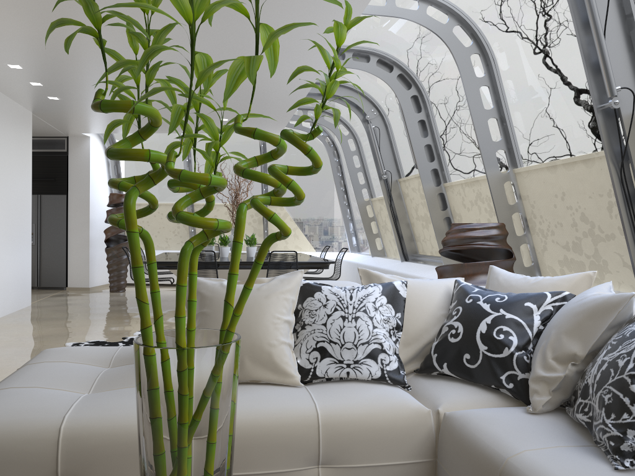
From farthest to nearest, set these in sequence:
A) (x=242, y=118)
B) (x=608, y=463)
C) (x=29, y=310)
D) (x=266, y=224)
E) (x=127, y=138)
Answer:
(x=266, y=224) > (x=29, y=310) > (x=608, y=463) > (x=242, y=118) > (x=127, y=138)

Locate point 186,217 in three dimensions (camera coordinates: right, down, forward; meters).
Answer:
(-0.21, -0.03, 0.89)

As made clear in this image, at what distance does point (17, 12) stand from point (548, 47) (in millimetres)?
4203

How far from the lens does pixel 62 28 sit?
15.7 feet

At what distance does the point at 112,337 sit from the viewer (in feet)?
19.3

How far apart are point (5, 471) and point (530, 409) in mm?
1837

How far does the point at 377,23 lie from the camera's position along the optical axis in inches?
218

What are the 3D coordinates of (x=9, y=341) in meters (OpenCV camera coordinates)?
(-3.13, 1.06, 5.59)

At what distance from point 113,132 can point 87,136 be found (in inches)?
30.5

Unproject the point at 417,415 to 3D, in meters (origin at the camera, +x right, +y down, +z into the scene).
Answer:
(0.39, 0.69, 2.15)

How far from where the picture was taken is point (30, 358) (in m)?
4.87

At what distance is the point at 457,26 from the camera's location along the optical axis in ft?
16.6

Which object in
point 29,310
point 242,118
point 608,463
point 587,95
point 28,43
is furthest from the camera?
point 29,310

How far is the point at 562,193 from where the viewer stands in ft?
14.4

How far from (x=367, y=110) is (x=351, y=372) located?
599cm

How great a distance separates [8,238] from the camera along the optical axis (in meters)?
7.38

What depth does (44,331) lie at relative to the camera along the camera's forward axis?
6145 millimetres

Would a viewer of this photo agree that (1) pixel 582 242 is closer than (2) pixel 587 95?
No

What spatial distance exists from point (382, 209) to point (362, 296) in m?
6.58

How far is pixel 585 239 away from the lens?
428 cm

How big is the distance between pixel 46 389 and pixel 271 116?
6562mm

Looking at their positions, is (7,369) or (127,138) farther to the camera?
(7,369)

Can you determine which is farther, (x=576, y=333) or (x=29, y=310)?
(x=29, y=310)
